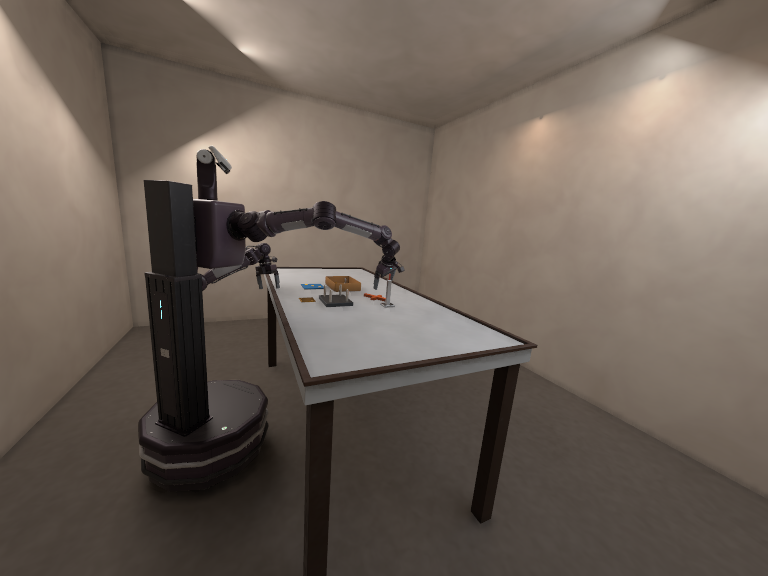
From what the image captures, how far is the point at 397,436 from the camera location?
5.370 ft

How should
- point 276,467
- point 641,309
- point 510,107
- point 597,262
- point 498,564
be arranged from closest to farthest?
point 498,564
point 276,467
point 641,309
point 597,262
point 510,107

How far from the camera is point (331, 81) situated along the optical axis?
2706 mm

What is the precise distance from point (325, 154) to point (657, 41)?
9.097 feet

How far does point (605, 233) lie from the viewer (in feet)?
6.594

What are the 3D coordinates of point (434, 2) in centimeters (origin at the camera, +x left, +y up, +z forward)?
(-29.4, 166.0, 167.3)

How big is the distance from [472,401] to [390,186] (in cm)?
272.3

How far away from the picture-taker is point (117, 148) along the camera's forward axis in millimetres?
2528

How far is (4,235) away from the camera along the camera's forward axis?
1362 mm

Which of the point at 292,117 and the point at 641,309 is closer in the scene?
the point at 641,309

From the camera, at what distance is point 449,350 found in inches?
37.09

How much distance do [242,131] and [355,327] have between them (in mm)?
2813

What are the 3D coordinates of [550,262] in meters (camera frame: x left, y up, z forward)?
(-1.376, 0.211, 2.378)

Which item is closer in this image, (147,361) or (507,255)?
(147,361)

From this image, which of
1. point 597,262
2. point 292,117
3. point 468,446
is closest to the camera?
point 468,446

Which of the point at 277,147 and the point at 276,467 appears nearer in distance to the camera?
the point at 276,467

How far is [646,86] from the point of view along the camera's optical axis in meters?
1.787

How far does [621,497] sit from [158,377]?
2.142m

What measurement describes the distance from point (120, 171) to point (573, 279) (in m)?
3.949

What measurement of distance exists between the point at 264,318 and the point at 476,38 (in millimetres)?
3218

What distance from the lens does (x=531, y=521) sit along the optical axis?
1206mm

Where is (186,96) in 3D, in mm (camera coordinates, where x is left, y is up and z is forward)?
(1816, 1761, 2646)

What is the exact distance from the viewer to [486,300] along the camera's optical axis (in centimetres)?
302.5
